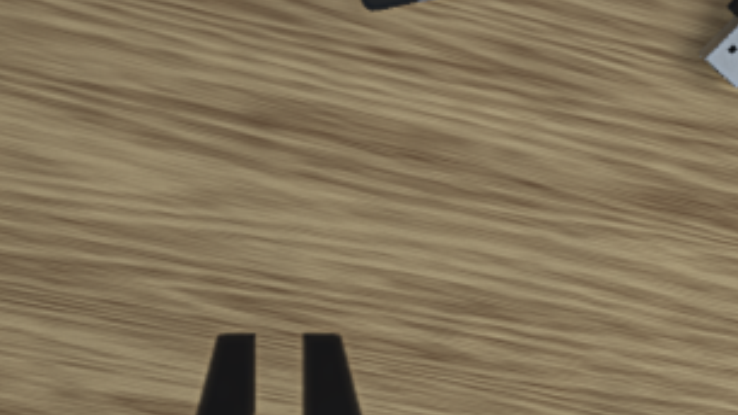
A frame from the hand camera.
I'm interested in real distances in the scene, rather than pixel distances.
Prompt: Quick check: how far is the point at (x=85, y=382) from the point at (x=22, y=59)?
Response: Around 92 millimeters.

Prompt: Quick check: how far is the point at (x=317, y=44) from the point at (x=389, y=206)?
Response: Around 47 millimeters.

Prompt: What's the z-distance of the point at (x=317, y=44) from the camera?
Response: Around 209 millimeters.

Prompt: Of the point at (x=22, y=59) and the point at (x=85, y=382), which lies nearer to the camera?
Response: The point at (x=22, y=59).

Prompt: Depth estimate for the point at (x=662, y=170), please.
Response: Around 236 millimeters.

Prompt: Camera-to-point at (x=389, y=206) range?
Response: Around 231 millimeters.

